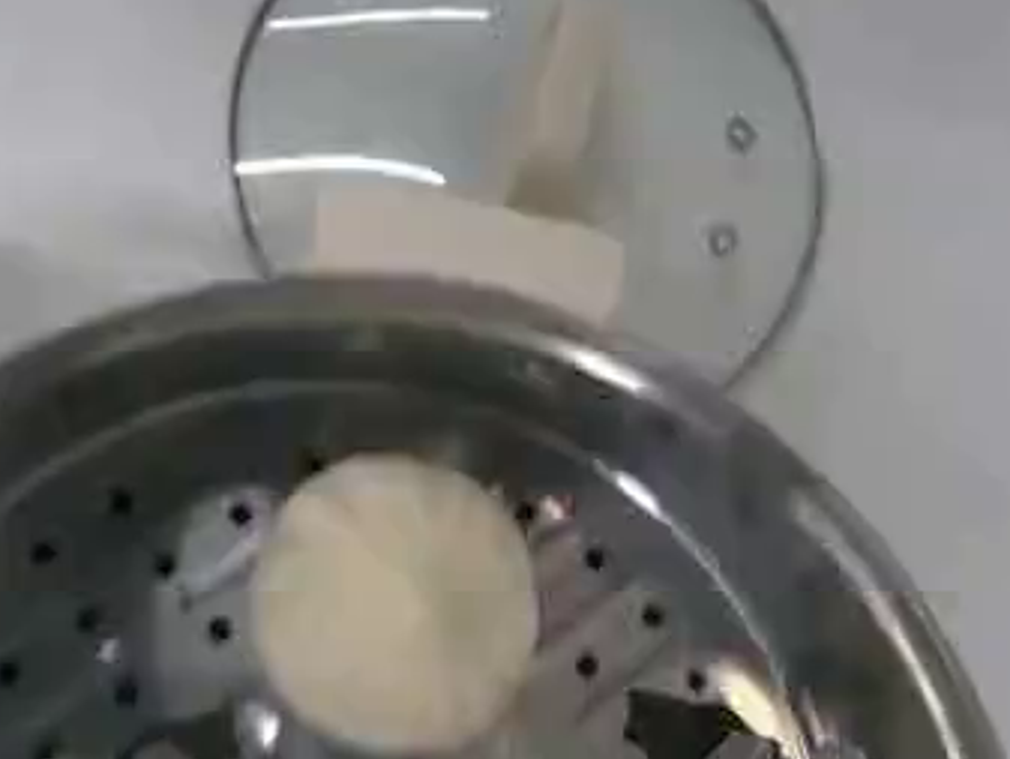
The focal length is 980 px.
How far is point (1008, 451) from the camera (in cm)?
46.2
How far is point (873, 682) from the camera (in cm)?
22.5
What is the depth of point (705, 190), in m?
0.469
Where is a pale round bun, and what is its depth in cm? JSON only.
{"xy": [394, 592], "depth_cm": 22.0}
